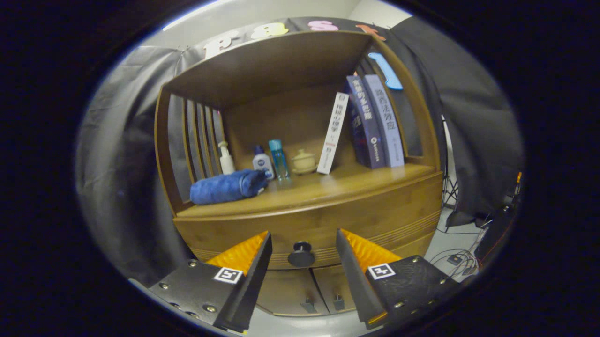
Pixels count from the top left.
Distance of the little lidded pale jar at (303, 162) from the lens? In cm, please. No need to be exact.
Answer: 46 cm
Distance of the countertop at (337, 187) from the lens? In cm, please. No need to be exact.
Answer: 26 cm
Distance of the drawer at (318, 224) from the lens? In cm, please. No need to be exact.
Answer: 21 cm
Distance of the wooden cabinet at (300, 140) from the lens? In cm, please. No need to be exact.
Answer: 55 cm
